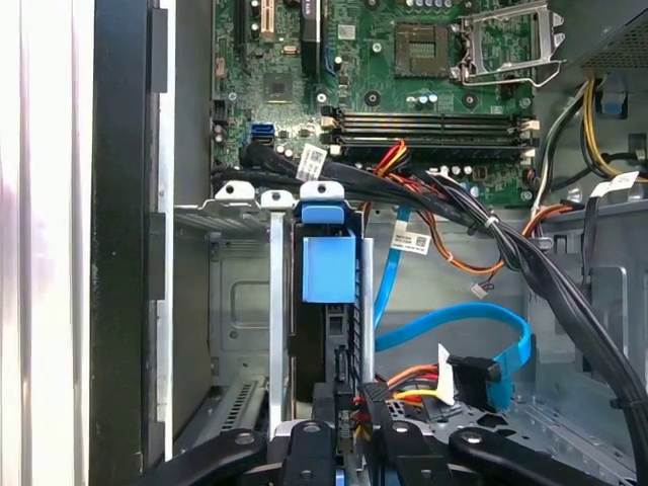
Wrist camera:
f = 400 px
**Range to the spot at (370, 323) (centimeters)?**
17.0 centimeters or so.

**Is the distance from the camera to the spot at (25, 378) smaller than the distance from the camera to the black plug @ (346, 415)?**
Nope

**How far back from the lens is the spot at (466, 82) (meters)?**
Close to 0.305 meters.

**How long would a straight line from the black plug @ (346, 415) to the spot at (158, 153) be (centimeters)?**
I get 11.9 centimeters.

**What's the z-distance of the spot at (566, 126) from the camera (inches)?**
Looks like 12.3 inches.

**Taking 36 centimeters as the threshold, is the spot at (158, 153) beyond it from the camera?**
Nope

